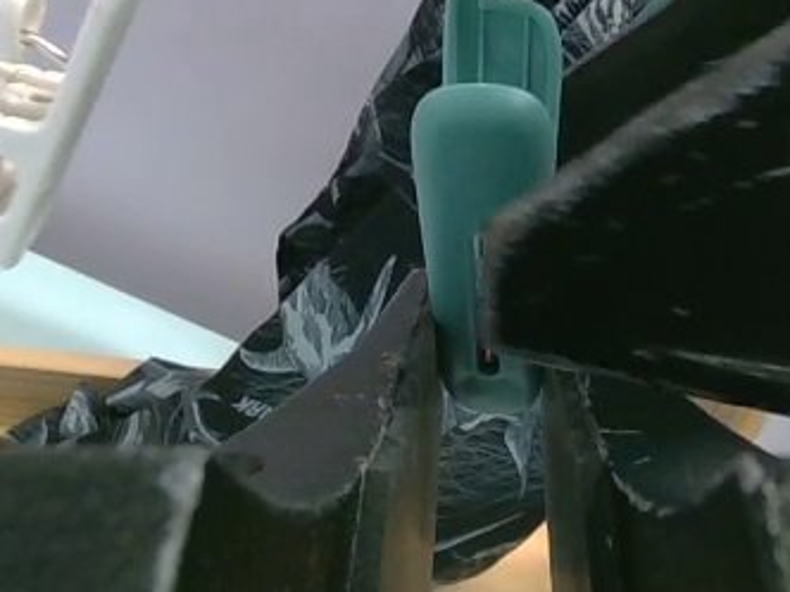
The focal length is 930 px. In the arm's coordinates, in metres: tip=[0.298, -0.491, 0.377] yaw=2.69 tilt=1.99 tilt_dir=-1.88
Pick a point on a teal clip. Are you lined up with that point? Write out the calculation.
Teal clip: pixel (488, 179)
Going straight down, the gripper lands at: (481, 286)
Gap right in the picture ≈ -0.007 m
Gap up in the picture ≈ -0.020 m, after correcting for the viewing angle (in raw pixels, the point is above the landing spot)
Picture right, in the arm's axes = (cos(yaw), sin(yaw)) = (cos(2.69), sin(2.69)) = (-0.900, 0.436)
Picture up, in the arm's axes = (-sin(yaw), cos(yaw)) = (-0.436, -0.900)
Move = gap right · picture right + gap up · picture up = -0.007 · (-0.900, 0.436) + (-0.020) · (-0.436, -0.900) = (0.015, 0.015) m
New position = tip + move = (0.298, -0.491) + (0.015, 0.015) = (0.313, -0.476) m
Length of the move = √(0.015² + 0.015²) = 0.021 m
Lined up (within 0.02 m)? 0.021 ≥ 0.02, so no
